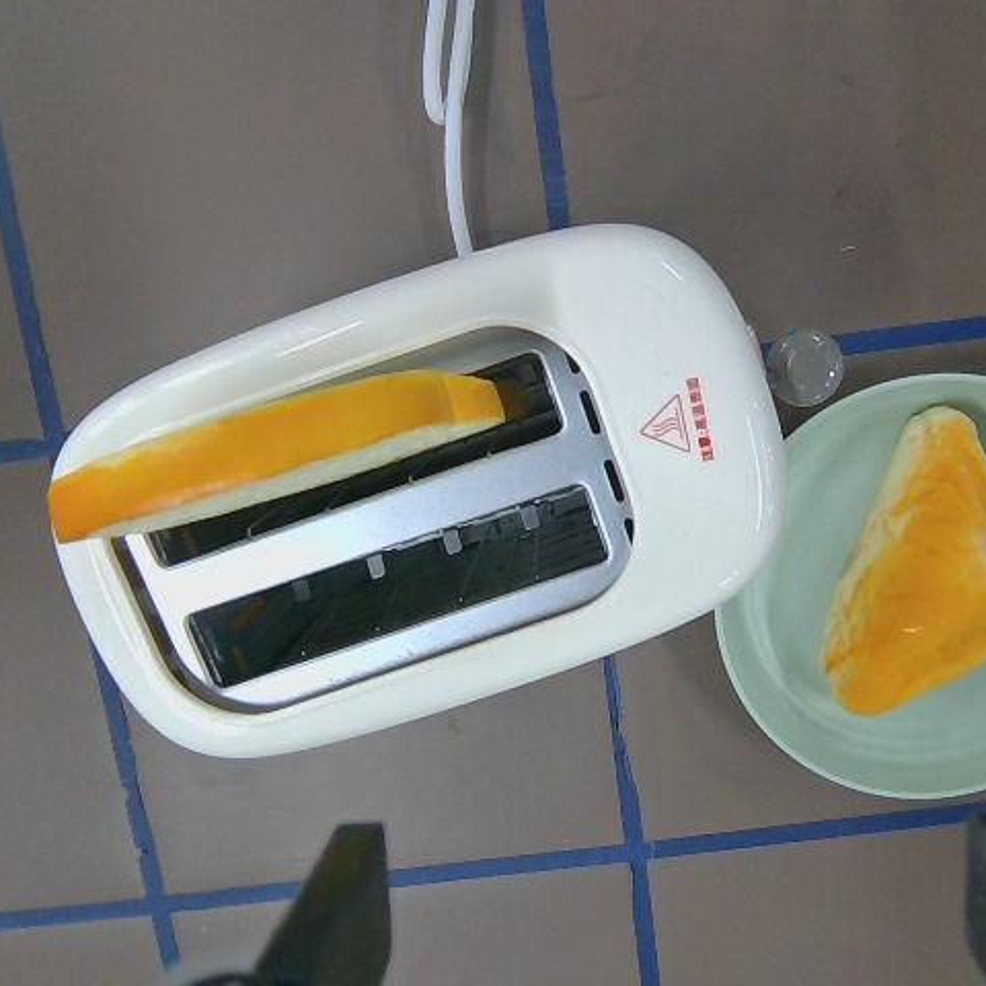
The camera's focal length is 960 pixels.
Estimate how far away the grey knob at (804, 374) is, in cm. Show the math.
Actual span ≈ 2.5 cm
Endpoints: (804, 329), (804, 407)
Span in the image = 407 - 329 = 78 px
Distance = focal length × actual span / span in the image = 960 × 2.5 / 78 = 30.8 cm
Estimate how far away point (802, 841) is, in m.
0.479
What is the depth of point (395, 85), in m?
0.413
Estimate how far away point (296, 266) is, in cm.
42.7
